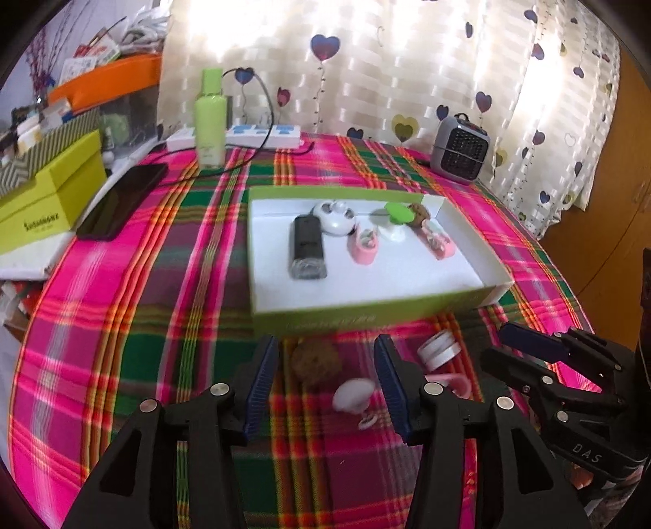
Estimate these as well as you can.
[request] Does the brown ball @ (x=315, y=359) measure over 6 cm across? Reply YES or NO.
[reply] NO
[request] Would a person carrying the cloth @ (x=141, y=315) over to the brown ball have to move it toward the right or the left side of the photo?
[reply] Right
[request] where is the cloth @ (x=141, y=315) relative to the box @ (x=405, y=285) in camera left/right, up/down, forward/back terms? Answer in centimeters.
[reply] 21.5 cm left; 2.2 cm down; 6.4 cm back
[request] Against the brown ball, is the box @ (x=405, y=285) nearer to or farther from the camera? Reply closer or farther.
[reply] Farther
